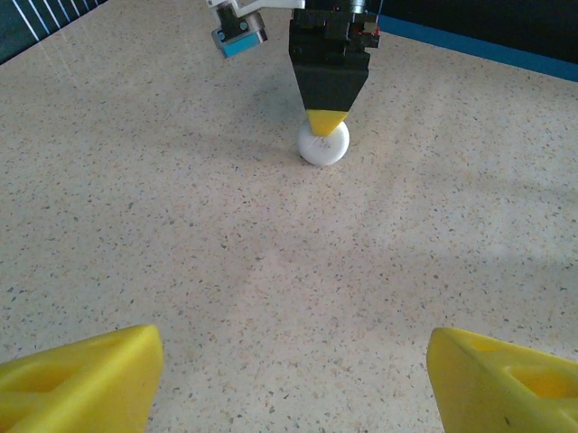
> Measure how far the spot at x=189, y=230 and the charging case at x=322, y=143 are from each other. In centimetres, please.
14.6 centimetres.
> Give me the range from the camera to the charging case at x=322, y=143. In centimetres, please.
33.2 centimetres.
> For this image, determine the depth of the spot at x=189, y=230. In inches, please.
11.9 inches.
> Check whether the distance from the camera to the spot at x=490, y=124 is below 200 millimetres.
No.
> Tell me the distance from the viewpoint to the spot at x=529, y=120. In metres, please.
0.389 metres.
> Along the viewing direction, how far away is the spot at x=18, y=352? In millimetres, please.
244 millimetres.
